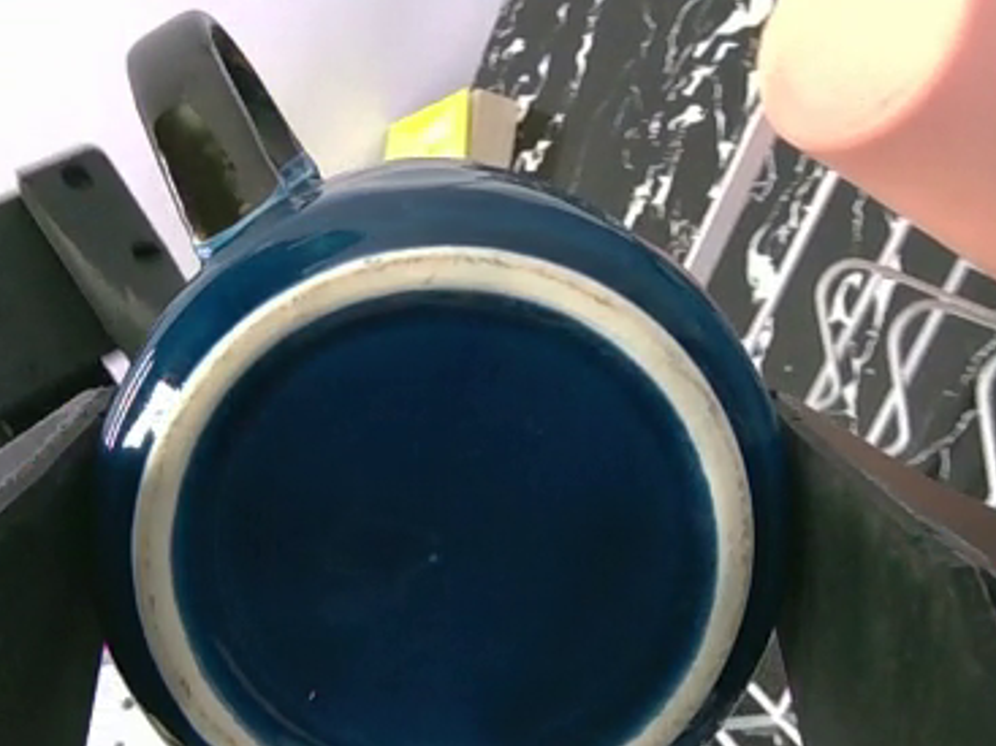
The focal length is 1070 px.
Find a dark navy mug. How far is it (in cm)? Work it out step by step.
Pixel: (441, 519)
Edges: (106, 425), (783, 472)
Span in the image = √((783 - 106)² + (472 - 425)²) = 679 px
True span ≈ 7.6 cm
Depth = focal length × true span / span in the image = 1070 × 7.6 / 679 = 12.0 cm
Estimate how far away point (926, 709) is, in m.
0.091
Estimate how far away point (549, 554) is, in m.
0.119
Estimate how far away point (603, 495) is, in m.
0.119
